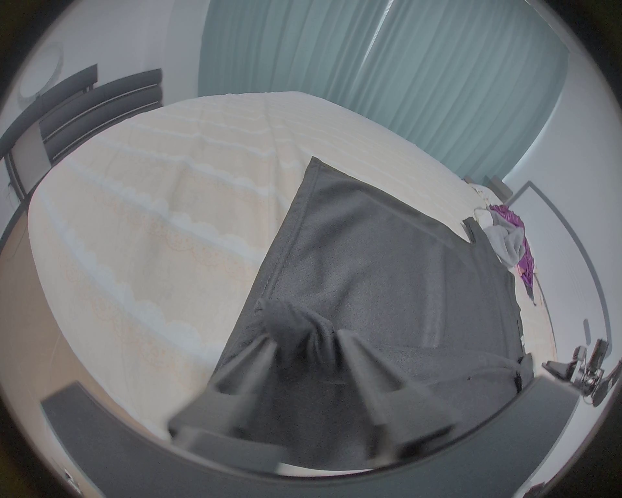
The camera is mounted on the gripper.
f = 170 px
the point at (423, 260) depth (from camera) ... 0.19 m
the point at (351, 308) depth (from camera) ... 0.12 m
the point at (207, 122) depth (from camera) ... 0.26 m
